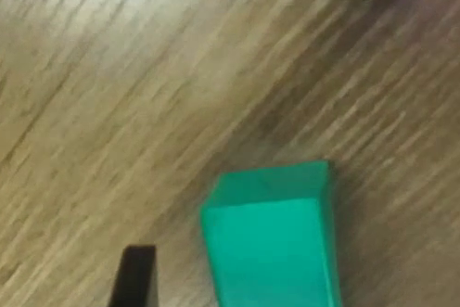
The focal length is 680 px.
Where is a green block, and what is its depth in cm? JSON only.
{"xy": [267, 209], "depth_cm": 14.8}
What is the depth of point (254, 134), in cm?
18.1
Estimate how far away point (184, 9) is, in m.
0.173
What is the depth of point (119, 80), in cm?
18.3
